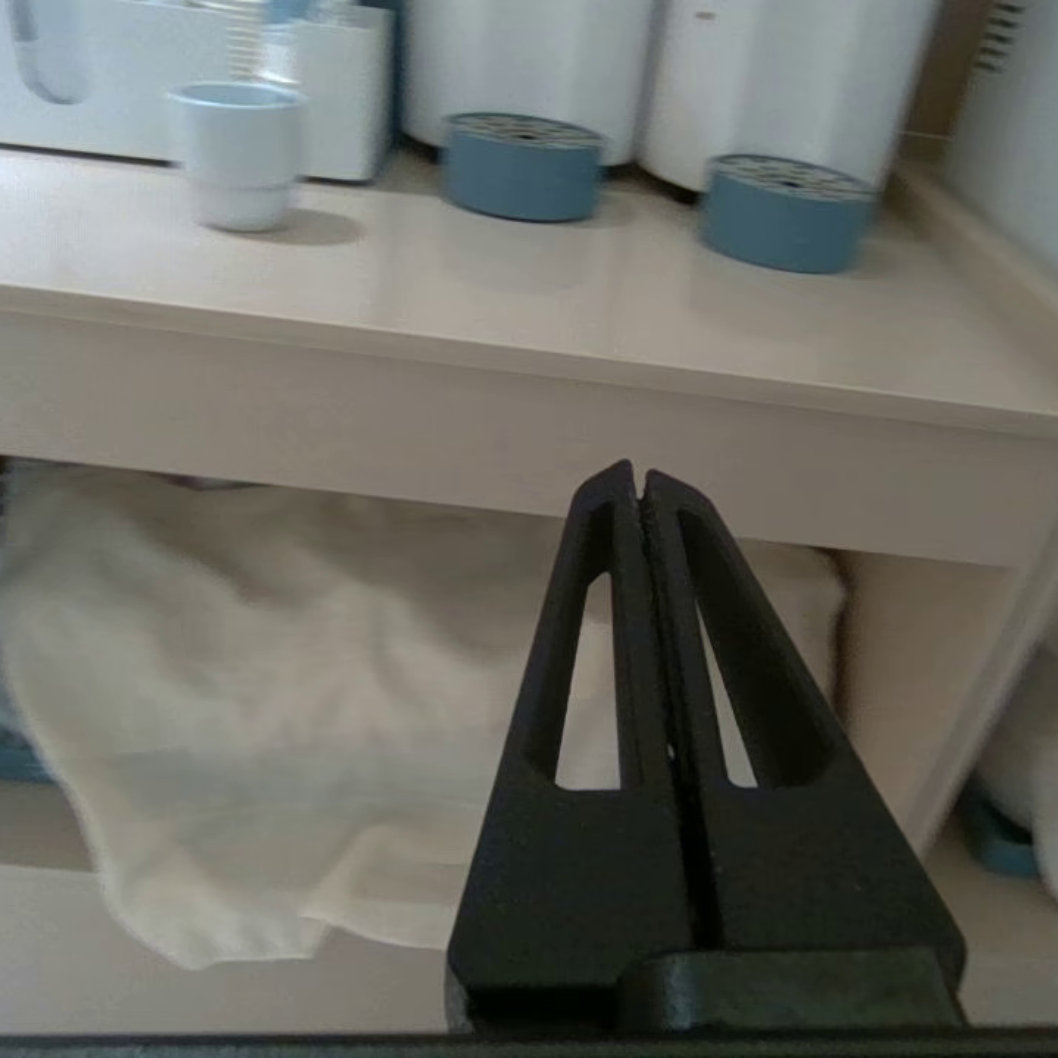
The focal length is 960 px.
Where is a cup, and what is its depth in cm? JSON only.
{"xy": [238, 119], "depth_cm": 54.5}
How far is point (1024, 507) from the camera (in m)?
0.551
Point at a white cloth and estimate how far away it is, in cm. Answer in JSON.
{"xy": [265, 637], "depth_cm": 77.0}
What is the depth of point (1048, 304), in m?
0.581
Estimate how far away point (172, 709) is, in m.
0.775
